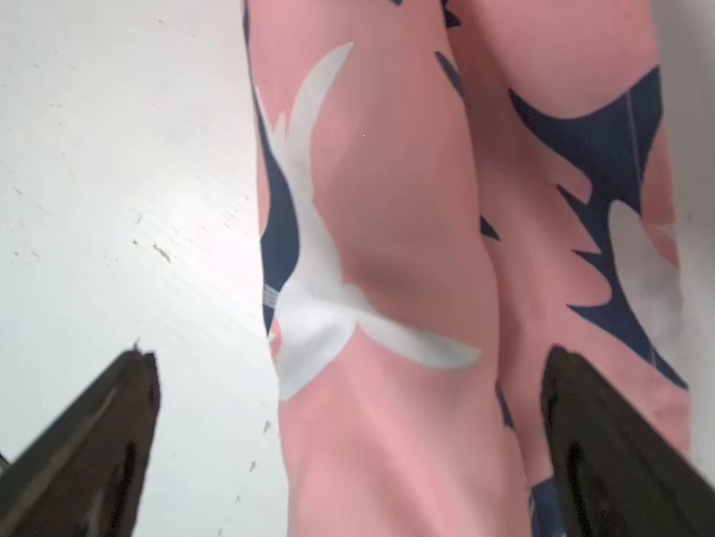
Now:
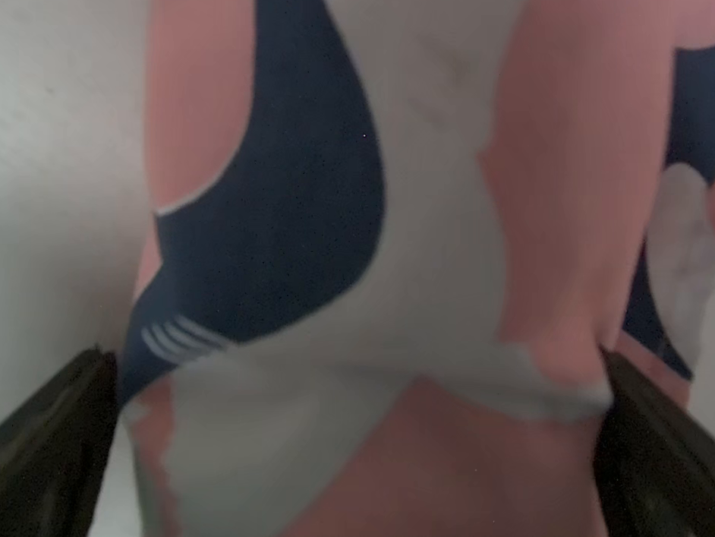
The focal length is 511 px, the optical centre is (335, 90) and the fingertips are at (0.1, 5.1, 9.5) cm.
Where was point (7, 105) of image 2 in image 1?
[233, 207]
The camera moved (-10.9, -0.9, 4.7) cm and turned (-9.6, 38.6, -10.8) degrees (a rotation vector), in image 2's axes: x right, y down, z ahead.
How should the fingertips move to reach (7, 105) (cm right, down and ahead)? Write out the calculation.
In image 1: (233, 207)
Lens distortion: small
With the camera's turn undone = (233, 207) rotated by (9.6, -38.6, 10.8) degrees = (-286, 78)
Parallax in x = -286 - 7 = -293 px
Pixels from centre = -286 - 335 = -621 px
Depth = (focal length · move right - pixels from centre · move ahead) / parallax = (511 · (-10.9) - (-621) · 4.7) / (-293) = (-5569.9 - (-2918.7)) / (-293) = -2651.2 / (-293) = 9.0 cm
Right of the camera = (x - centre x) · depth / focal length = (7 - 335) · 9.0 / 511 = -5.8 cm
Down from the camera = (y - centre y) · depth / focal length = (105 - 90) · 9.0 / 511 = 0.3 cm
Offset = (right, down, depth) - fingertips = (-5.8, 0.3, 9.0) - (0.1, 5.1, 9.5) = (-5.9, -4.8, -0.5) cm
Would closing now pinch that exact spot? no
